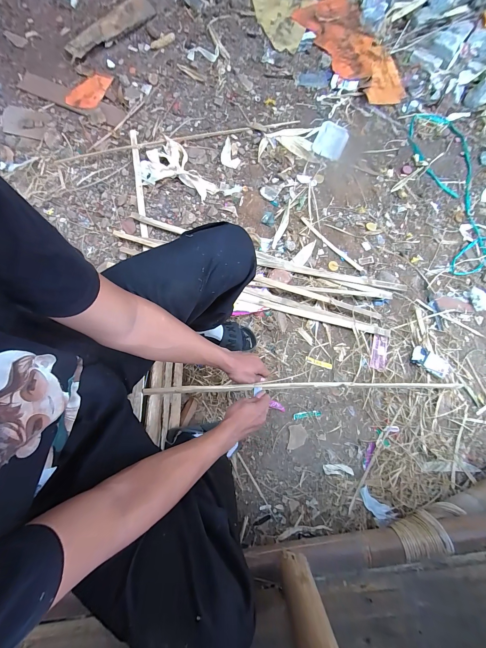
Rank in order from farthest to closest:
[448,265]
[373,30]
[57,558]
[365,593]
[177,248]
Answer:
[373,30]
[448,265]
[365,593]
[177,248]
[57,558]

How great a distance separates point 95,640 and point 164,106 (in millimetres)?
1587

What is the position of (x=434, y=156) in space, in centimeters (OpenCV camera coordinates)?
(76.4, -66.5, 100.5)

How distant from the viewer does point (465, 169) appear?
39.46 inches

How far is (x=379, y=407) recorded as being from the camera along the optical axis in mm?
818

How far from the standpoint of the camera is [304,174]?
1001 millimetres

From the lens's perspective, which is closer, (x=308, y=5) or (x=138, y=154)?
(x=138, y=154)

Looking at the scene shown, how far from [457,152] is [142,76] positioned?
1.347 meters

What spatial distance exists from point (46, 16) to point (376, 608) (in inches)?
90.65

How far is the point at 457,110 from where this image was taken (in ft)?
3.461

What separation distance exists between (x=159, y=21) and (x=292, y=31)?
0.596 m

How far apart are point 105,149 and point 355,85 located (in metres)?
1.071

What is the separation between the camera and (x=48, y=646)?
1.478 ft

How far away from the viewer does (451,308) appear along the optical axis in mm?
891

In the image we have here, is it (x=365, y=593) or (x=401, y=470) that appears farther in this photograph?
(x=401, y=470)

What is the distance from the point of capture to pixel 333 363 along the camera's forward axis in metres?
0.852

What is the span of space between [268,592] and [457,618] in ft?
1.189

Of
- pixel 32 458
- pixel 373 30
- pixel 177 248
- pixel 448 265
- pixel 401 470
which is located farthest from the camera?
pixel 373 30

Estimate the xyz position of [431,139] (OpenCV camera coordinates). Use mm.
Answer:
(768, -750, 1028)

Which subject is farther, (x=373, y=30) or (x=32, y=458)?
(x=373, y=30)

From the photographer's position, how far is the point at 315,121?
104.5cm

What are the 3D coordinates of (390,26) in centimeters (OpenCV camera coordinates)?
(63.2, -127.1, 107.7)

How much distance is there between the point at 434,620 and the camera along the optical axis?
1.580 feet
